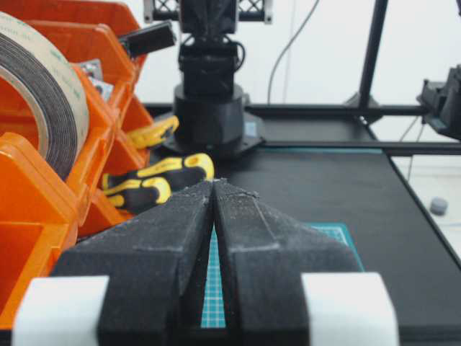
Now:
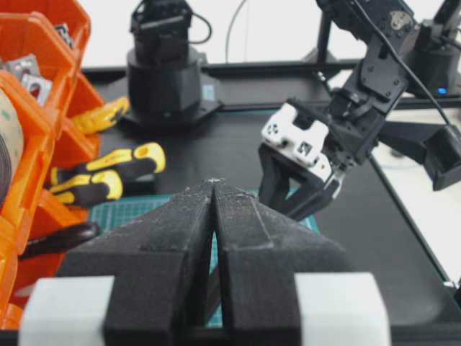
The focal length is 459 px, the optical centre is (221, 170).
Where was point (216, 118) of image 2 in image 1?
[257, 153]
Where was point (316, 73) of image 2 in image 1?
[358, 118]
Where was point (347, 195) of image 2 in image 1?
[389, 233]
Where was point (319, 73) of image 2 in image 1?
[361, 117]
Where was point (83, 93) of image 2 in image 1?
[135, 112]
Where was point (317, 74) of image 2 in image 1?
[358, 118]
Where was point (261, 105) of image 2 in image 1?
[302, 143]
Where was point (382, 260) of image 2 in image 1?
[427, 297]
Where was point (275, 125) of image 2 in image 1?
moved
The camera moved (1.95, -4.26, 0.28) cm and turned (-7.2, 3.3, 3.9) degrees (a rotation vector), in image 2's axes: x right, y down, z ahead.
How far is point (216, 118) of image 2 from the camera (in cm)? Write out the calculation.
Match in image 1: (257, 153)
Lens distortion: small
Corrected for the turn = (257, 153) rotated by (7.2, -3.3, -3.9) degrees = (228, 93)
Parallax in y = 93 - 118 = -25 px
Pixels from centre = 93 - 170 = -77 px
Depth = (focal length * move down - pixels from centre * move ahead) / parallax = (459 * (-4.26) - (-77) * 0.28) / (-25) = (-1955.34 - (-21.56)) / (-25) = -1933.78 / (-25) = 77.4 cm
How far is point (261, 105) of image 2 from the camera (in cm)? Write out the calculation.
Match in image 1: (302, 143)
Lens distortion: small
Corrected for the turn = (302, 143) rotated by (7.2, -3.3, -3.9) degrees = (272, 80)
Parallax in y = 80 - 105 = -25 px
Pixels from centre = 80 - 170 = -90 px
Depth = (focal length * move down - pixels from centre * move ahead) / parallax = (459 * (-4.26) - (-90) * 0.28) / (-25) = (-1955.34 - (-25.2)) / (-25) = -1930.14 / (-25) = 77.2 cm
